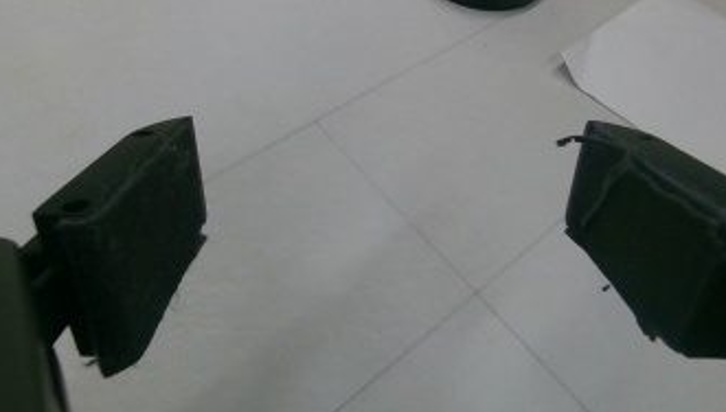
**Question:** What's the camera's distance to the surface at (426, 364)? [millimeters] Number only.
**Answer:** 146

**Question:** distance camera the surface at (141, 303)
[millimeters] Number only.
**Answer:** 78

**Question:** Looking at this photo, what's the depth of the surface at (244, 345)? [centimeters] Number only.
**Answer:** 14.5

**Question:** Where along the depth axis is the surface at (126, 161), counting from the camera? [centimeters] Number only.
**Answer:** 8.1

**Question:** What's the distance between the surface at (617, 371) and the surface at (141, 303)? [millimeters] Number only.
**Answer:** 140

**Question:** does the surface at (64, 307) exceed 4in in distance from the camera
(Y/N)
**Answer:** N

